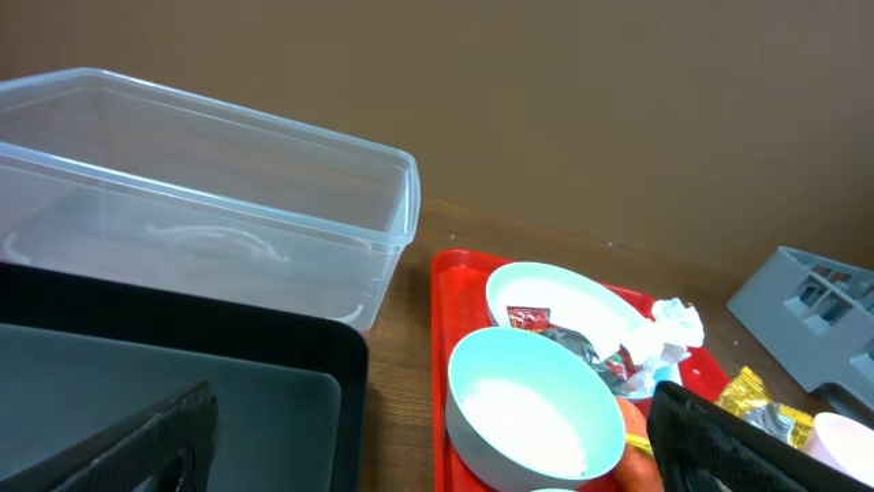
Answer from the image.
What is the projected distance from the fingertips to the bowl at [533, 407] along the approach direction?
174 mm.

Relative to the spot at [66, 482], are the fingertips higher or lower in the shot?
Higher.

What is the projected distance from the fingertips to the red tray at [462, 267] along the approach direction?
352 mm.

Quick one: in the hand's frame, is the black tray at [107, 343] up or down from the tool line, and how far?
Down 103 mm.

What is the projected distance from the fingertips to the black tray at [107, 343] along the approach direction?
149 mm.

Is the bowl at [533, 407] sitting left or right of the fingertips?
Right.

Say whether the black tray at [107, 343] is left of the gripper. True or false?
True.

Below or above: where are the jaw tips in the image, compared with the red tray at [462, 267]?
Below.

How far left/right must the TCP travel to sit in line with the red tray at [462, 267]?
Right 26 mm.

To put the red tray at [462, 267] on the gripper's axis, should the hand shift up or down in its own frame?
Down.

